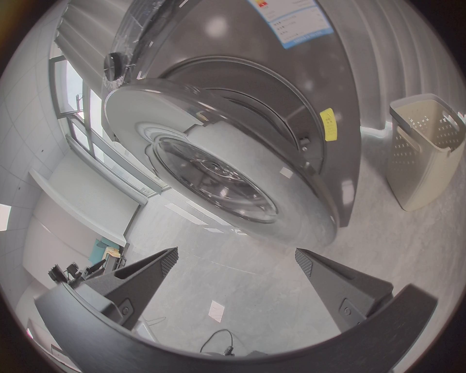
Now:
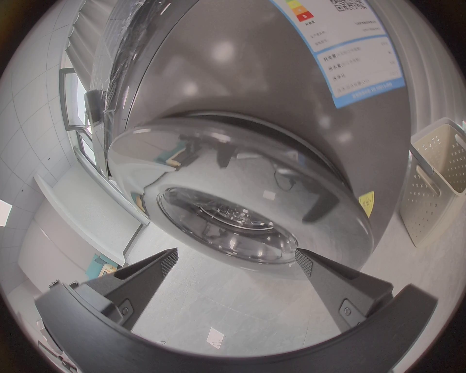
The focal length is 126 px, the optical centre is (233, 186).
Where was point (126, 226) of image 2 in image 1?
[125, 208]
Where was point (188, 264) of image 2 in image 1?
[187, 232]
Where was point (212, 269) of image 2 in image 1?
[210, 233]
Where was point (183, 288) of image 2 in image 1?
[184, 255]
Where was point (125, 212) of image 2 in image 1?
[122, 194]
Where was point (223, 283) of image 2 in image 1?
[220, 244]
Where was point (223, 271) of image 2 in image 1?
[221, 234]
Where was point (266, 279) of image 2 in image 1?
[260, 236]
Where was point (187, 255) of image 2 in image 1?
[186, 224]
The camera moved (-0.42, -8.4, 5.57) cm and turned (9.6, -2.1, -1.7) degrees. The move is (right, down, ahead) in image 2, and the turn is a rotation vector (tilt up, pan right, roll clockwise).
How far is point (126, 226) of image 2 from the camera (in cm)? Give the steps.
Match in image 1: (125, 208)
Lens distortion: too large to triangulate
Depth ≈ 241.1 cm
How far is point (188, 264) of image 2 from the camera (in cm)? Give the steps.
Match in image 1: (187, 232)
Lens distortion: too large to triangulate
Depth ≈ 94.6 cm
